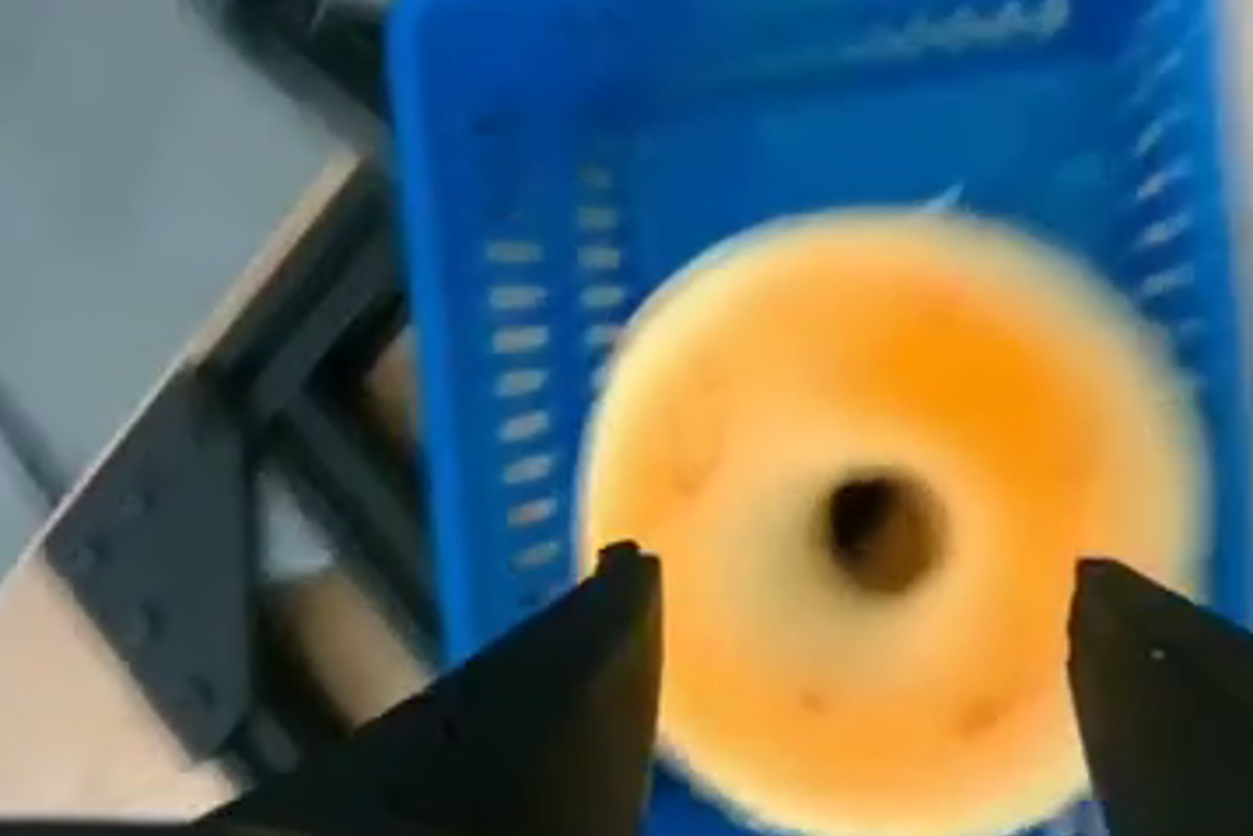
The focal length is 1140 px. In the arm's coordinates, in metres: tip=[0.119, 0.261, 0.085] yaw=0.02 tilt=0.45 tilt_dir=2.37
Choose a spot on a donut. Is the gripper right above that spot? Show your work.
Donut: pixel (890, 431)
Going straight down, the gripper lands at: (926, 550)
Offset right in the picture ≈ -0.004 m
Offset up in the picture ≈ 0.015 m
Picture right, in the arm's axes = (cos(yaw), sin(yaw)) = (cos(0.02), sin(0.02)) = (1.000, 0.020)
Picture up, in the arm's axes = (-sin(yaw), cos(yaw)) = (-0.020, 1.000)
Move = offset right · picture right + offset up · picture up = -0.004 · (1.000, 0.020) + 0.015 · (-0.020, 1.000) = (-0.004, 0.015) m
Goal = tip + move = (0.119, 0.261) + (-0.004, 0.015) = (0.115, 0.276) m
Length of the move = √((-0.004)² + 0.015²) = 0.016 m
Lined up (within 0.02 m)? 0.016 < 0.02, so yes
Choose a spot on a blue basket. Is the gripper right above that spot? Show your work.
Blue basket: pixel (904, 33)
Going straight down, the gripper lands at: (926, 550)
Offset right in the picture ≈ -0.010 m
Offset up in the picture ≈ 0.077 m
Picture right, in the arm's axes = (cos(yaw), sin(yaw)) = (cos(0.02), sin(0.02)) = (1.000, 0.020)
Picture up, in the arm's axes = (-sin(yaw), cos(yaw)) = (-0.020, 1.000)
Move = offset right · picture right + offset up · picture up = -0.010 · (1.000, 0.020) + 0.077 · (-0.020, 1.000) = (-0.012, 0.077) m
Goal = tip + move = (0.119, 0.261) + (-0.012, 0.077) = (0.107, 0.338) m
Length of the move = √((-0.012)² + 0.077²) = 0.078 m
Lined up (within 0.02 m)? 0.078 ≥ 0.02, so no
